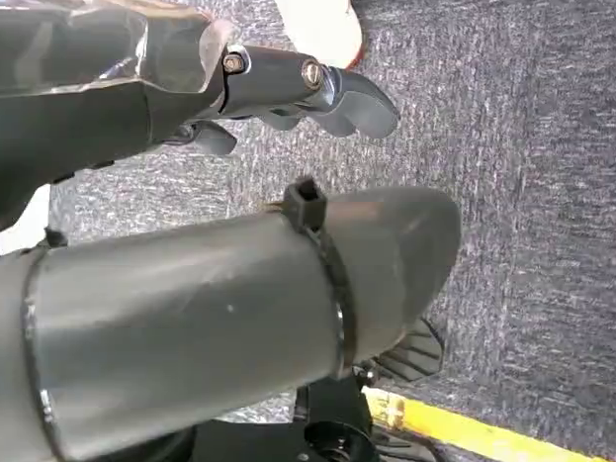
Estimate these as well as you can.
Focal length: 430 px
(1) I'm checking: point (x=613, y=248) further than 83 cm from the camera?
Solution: no
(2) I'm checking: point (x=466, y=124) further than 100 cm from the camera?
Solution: no
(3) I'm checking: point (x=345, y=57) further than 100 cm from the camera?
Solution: no
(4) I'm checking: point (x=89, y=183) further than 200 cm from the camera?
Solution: no
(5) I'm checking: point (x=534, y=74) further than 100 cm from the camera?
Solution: no
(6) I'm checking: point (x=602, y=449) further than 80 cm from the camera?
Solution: no
